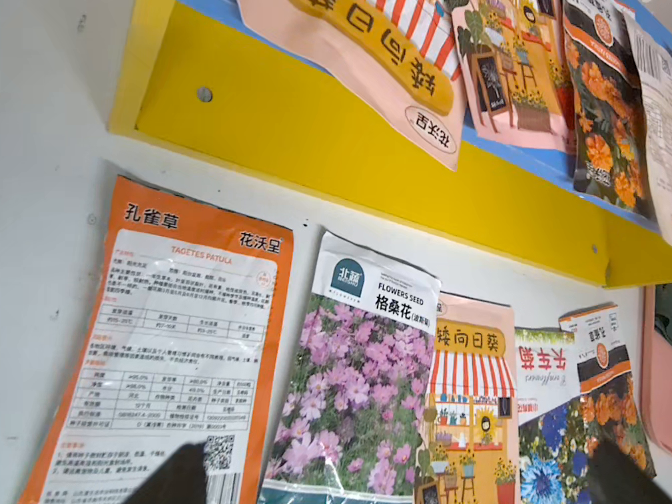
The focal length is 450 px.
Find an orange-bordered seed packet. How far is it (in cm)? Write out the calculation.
Location: (173, 382)
Edges: (73, 378), (264, 438)
Size in the image = √((264 − 73)² + (438 − 378)²) = 200 px
Real size ≈ 10.2 cm
Depth = focal length × real size / size in the image = 450 × 10.2 / 200 = 22.9 cm
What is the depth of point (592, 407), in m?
0.445
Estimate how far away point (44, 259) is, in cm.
22.5
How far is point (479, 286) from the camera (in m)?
0.403
